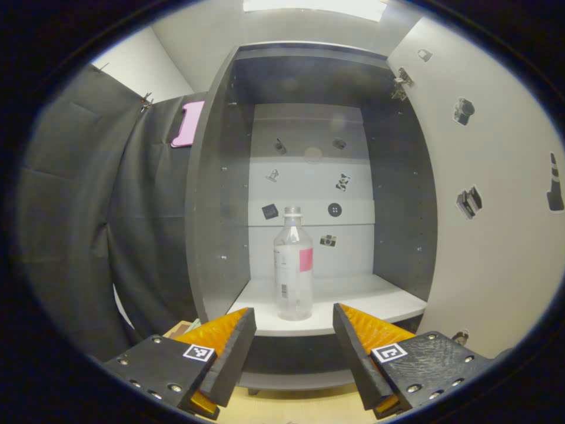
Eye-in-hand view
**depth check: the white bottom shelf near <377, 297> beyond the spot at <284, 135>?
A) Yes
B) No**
B

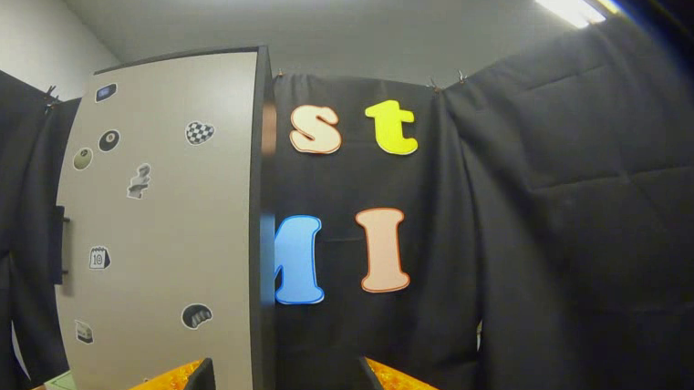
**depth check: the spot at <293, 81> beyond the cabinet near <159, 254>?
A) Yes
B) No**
A

